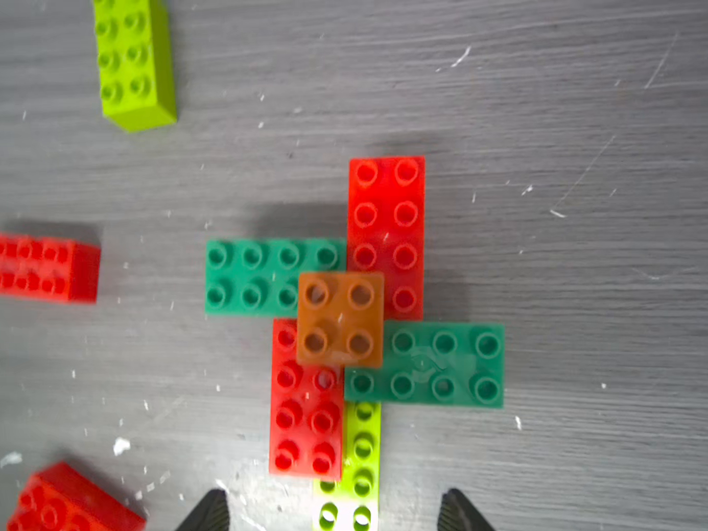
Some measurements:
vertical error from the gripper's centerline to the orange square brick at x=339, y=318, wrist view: 0.03 m up.
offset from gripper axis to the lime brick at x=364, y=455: 0.01 m right, then 0.04 m down.
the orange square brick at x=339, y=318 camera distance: 0.12 m.
